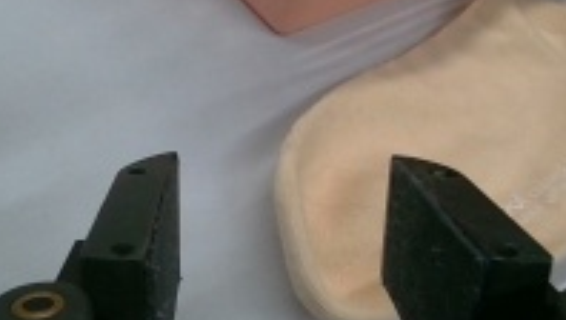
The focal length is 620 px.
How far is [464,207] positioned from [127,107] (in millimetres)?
96

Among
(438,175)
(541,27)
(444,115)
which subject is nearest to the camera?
(438,175)

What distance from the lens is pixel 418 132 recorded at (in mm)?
185

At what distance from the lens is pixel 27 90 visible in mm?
148

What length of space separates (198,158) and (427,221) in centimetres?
7.6

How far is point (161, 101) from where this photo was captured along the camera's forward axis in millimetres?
162

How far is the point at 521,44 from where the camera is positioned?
0.222 metres

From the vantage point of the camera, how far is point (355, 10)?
21.2 cm

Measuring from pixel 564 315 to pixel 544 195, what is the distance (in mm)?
123

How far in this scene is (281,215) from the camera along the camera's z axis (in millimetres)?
146

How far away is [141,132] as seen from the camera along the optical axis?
0.503 ft

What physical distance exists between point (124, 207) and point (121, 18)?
104mm

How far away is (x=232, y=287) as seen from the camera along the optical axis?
0.137 meters

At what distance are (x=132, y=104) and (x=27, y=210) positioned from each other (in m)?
0.041

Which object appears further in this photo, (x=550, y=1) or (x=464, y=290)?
(x=550, y=1)

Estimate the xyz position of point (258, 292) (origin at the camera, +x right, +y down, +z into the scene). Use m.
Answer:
(-0.006, 0.030, 0.138)

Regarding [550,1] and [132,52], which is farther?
[550,1]

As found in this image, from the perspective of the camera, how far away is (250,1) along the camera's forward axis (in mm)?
194

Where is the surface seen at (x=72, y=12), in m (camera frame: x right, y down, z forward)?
(-0.059, -0.041, 0.169)

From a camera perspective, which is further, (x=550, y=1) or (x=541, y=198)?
(x=550, y=1)

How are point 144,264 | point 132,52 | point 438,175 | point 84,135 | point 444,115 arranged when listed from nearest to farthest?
point 144,264 → point 438,175 → point 84,135 → point 132,52 → point 444,115

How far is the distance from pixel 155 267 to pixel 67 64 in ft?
0.318

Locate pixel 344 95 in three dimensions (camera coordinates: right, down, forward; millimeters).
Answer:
(16, -17, 173)
